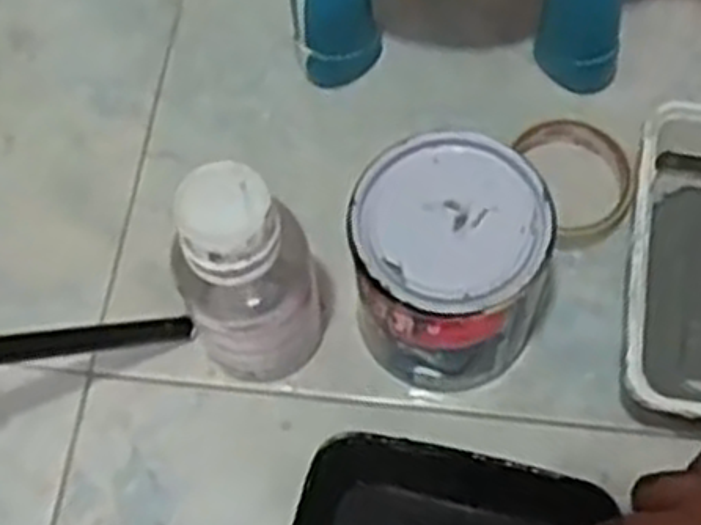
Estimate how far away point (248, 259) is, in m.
0.591
